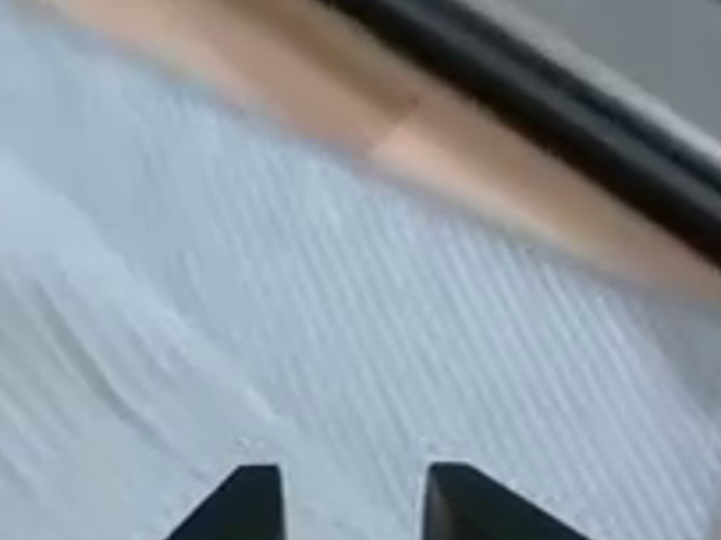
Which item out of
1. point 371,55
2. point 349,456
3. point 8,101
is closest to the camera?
point 349,456

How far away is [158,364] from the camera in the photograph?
306 mm

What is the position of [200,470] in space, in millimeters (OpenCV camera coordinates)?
(-42, 52, 297)

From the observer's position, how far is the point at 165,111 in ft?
1.170

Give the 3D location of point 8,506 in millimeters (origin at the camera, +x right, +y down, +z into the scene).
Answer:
(-87, 58, 278)

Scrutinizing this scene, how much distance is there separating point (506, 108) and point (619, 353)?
3.43 inches

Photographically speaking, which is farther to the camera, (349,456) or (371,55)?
(371,55)

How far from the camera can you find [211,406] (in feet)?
1.004

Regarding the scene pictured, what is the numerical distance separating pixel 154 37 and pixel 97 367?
125mm

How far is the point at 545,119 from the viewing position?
14.32 inches

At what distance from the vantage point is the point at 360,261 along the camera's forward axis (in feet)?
1.112

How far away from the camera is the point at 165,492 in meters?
0.292

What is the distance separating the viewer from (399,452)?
31.0 cm

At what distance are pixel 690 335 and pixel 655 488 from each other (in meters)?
0.049

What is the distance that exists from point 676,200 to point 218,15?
0.509ft

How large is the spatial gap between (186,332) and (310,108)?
0.295 feet

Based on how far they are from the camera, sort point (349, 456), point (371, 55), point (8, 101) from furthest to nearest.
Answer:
point (371, 55) → point (8, 101) → point (349, 456)

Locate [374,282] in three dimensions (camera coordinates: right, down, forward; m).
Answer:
(0.003, 0.004, 0.336)

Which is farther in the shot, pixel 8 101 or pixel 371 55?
pixel 371 55

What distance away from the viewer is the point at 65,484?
0.285m

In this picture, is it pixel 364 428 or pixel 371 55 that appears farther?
pixel 371 55

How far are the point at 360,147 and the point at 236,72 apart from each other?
47mm

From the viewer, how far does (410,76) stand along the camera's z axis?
38.0 centimetres
